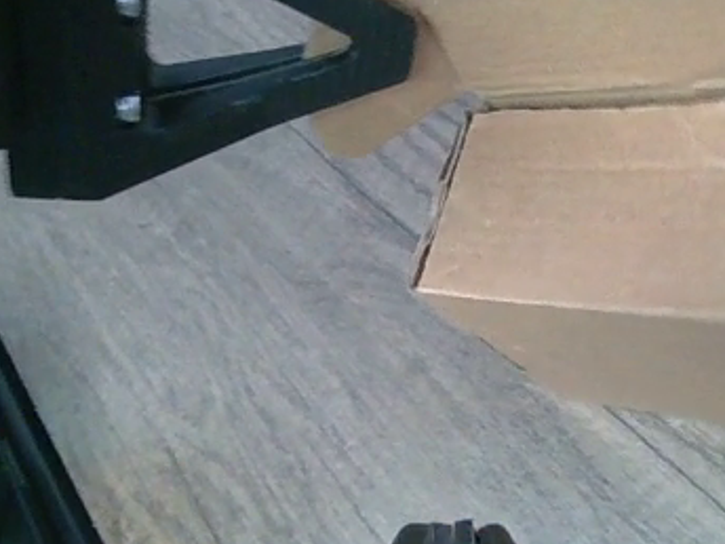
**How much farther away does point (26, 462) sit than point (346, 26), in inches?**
8.7

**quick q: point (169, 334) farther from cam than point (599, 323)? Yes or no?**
yes

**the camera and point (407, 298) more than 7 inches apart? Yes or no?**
yes

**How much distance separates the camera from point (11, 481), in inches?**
15.4

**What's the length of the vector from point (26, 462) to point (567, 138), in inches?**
12.6

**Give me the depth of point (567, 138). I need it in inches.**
7.3

